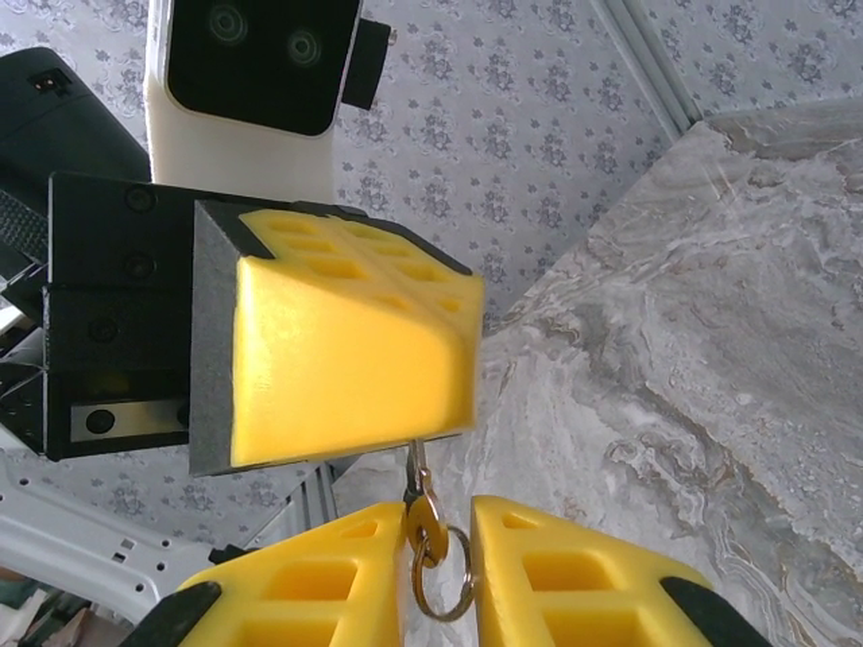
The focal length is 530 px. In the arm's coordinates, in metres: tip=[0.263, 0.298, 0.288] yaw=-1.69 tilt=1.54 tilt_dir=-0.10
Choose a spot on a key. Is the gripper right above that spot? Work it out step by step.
Key: at (426, 519)
Spot straight below the gripper: (439, 523)
Offset right in the picture ≈ 0.001 m
Offset up in the picture ≈ -0.004 m
Picture right, in the arm's axes = (cos(yaw), sin(yaw)) = (cos(-1.69), sin(-1.69)) = (-0.119, -0.993)
Picture up, in the arm's axes = (-sin(yaw), cos(yaw)) = (0.993, -0.119)
Move = offset right × picture right + offset up × picture up = 0.001 × (-0.119, -0.993) + (-0.004) × (0.993, -0.119) = (-0.004, -0.001) m
New position = tip + move = (0.263, 0.298) + (-0.004, -0.001) = (0.259, 0.297) m
Length of the move = √((-0.004)² + (-0.001)²) = 0.004 m
Lined up (within 0.02 m)? 0.004 < 0.02, so yes
